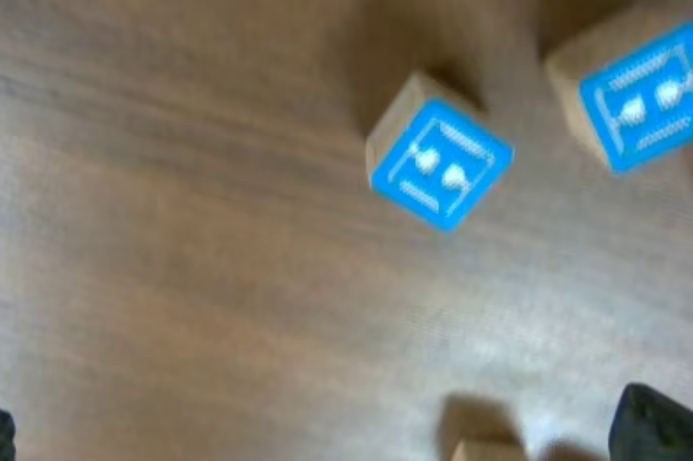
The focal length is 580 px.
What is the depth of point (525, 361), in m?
0.229
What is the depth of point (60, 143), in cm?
20.1
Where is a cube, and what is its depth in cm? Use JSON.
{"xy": [633, 75], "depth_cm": 14.5}
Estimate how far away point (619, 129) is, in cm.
15.2
